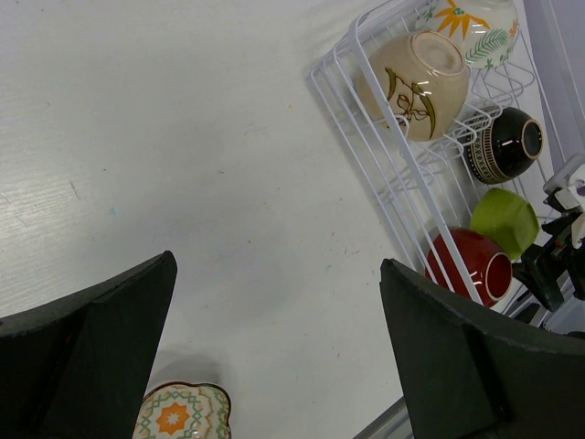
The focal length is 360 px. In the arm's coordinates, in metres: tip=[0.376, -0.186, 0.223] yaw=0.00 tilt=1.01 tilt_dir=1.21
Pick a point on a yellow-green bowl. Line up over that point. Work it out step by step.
Yellow-green bowl: at (503, 217)
Spot straight below the gripper: (175, 247)
Error right in the image ~ 0.417 m
Error up in the image ~ 0.038 m
Image right, in the arm's axes = (cos(yaw), sin(yaw)) = (cos(0.00), sin(0.00)) = (1.000, 0.000)
Image up, in the arm's axes = (-sin(yaw), cos(yaw)) = (0.000, 1.000)
Move = error right * image right + error up * image up = 0.417 * (1.000, 0.000) + 0.038 * (0.000, 1.000) = (0.417, 0.038) m
Goal = tip + move = (0.376, -0.186) + (0.417, 0.038) = (0.793, -0.148) m
Distance to move = sqrt(0.417**2 + 0.038**2) = 0.419 m
Lined up before moving (within 0.02 m)? 0.419 >= 0.02, so no
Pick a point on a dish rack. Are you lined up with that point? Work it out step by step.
Dish rack: at (423, 185)
Spot straight below the gripper: (175, 247)
Error right in the image ~ 0.195 m
Error up in the image ~ 0.059 m
Image right, in the arm's axes = (cos(yaw), sin(yaw)) = (cos(0.00), sin(0.00)) = (1.000, 0.000)
Image up, in the arm's axes = (-sin(yaw), cos(yaw)) = (0.000, 1.000)
Move = error right * image right + error up * image up = 0.195 * (1.000, 0.000) + 0.059 * (0.000, 1.000) = (0.195, 0.059) m
Goal = tip + move = (0.376, -0.186) + (0.195, 0.059) = (0.571, -0.127) m
Distance to move = sqrt(0.195**2 + 0.059**2) = 0.204 m
Lined up (within 0.02 m)? 0.204 >= 0.02, so no
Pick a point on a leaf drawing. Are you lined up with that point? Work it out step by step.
Leaf drawing: at (492, 40)
Spot straight below the gripper: (175, 247)
Error right in the image ~ 0.309 m
Error up in the image ~ 0.227 m
Image right, in the arm's axes = (cos(yaw), sin(yaw)) = (cos(0.00), sin(0.00)) = (1.000, 0.000)
Image up, in the arm's axes = (-sin(yaw), cos(yaw)) = (0.000, 1.000)
Move = error right * image right + error up * image up = 0.309 * (1.000, 0.000) + 0.227 * (0.000, 1.000) = (0.309, 0.227) m
Goal = tip + move = (0.376, -0.186) + (0.309, 0.227) = (0.685, 0.041) m
Distance to move = sqrt(0.309**2 + 0.227**2) = 0.383 m
Lined up (within 0.02 m)? 0.383 >= 0.02, so no
